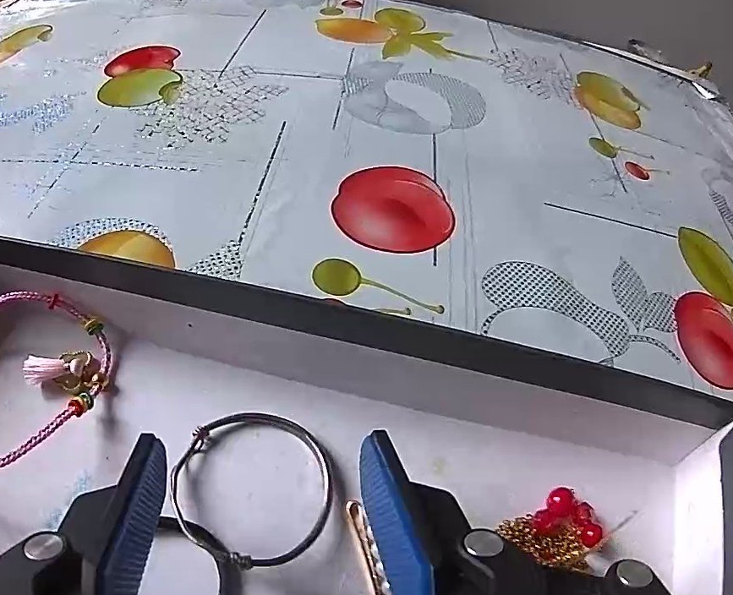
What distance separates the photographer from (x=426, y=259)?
212 millimetres

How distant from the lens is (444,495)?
9.6cm

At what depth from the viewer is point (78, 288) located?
15.2 centimetres

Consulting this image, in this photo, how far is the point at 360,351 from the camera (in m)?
0.149

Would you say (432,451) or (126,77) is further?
(126,77)

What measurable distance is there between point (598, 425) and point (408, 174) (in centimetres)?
14.6

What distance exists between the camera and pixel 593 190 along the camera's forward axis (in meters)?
0.260

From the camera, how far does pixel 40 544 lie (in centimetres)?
6.5

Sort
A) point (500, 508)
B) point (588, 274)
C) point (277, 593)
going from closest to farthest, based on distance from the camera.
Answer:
point (277, 593) < point (500, 508) < point (588, 274)

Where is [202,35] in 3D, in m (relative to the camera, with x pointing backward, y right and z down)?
(-0.336, -0.112, -0.196)

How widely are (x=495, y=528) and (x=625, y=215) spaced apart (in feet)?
0.604

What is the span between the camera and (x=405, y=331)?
14.1 centimetres

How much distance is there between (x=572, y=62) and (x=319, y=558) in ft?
1.331

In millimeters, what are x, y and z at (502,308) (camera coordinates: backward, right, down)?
(-200, 54, 4)

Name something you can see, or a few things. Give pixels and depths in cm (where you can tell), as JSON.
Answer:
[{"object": "pink cord bracelet", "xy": [6, 461]}, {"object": "fruit-print tablecloth", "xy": [392, 106], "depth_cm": 28.7}, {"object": "white floor", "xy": [434, 463], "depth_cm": 15.4}, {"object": "thin silver bangle", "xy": [325, 469]}]

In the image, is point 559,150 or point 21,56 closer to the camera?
point 559,150

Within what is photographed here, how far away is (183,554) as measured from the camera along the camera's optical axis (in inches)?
4.95

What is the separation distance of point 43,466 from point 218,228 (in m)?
0.119
